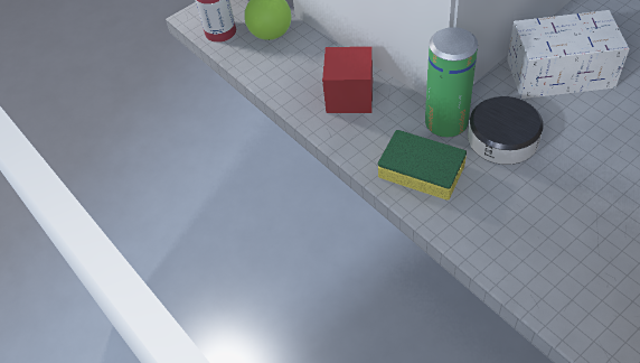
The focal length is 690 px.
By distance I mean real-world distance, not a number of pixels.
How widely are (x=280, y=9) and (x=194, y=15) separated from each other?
0.16m

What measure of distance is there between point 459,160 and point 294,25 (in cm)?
35.0

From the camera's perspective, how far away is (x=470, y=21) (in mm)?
801

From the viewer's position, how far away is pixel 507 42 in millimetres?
906

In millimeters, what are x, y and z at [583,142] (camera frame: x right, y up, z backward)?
(316, 46, -827)

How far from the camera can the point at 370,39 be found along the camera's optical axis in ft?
2.98

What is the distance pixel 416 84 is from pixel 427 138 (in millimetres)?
82

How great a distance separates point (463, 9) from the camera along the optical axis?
30.43 inches

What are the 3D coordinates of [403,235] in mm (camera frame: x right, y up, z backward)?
(178, -116, -1480)

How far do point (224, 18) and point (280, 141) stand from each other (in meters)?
0.72

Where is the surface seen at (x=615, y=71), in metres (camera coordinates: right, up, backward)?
(0.365, 0.136, -0.852)

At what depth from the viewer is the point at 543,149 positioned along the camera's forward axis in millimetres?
826

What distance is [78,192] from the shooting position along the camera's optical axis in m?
1.63

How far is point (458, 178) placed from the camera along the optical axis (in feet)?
2.63

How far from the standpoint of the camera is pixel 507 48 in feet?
3.01

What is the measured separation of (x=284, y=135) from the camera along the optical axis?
1684 millimetres
